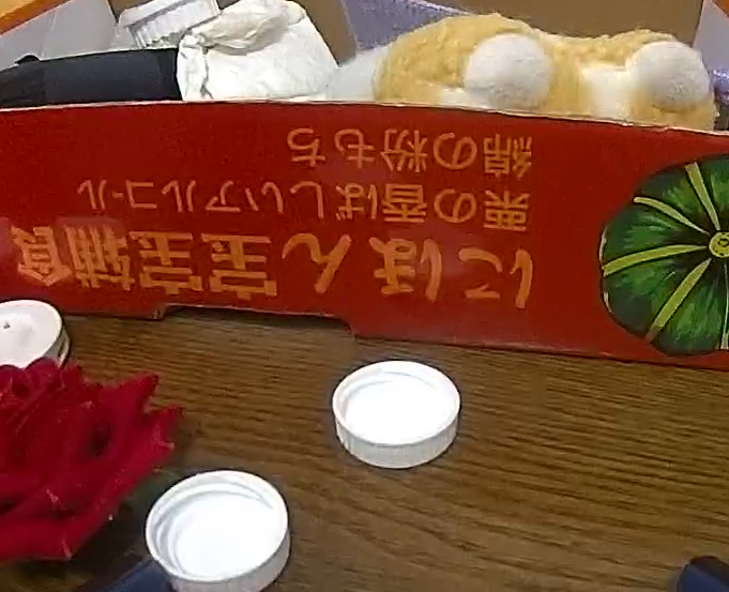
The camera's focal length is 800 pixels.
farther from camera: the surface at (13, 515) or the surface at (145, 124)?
The surface at (145, 124).
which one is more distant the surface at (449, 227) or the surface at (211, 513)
The surface at (449, 227).
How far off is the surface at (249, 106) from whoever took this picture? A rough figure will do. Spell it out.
Nineteen centimetres.
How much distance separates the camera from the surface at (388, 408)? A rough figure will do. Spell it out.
Nineteen centimetres.
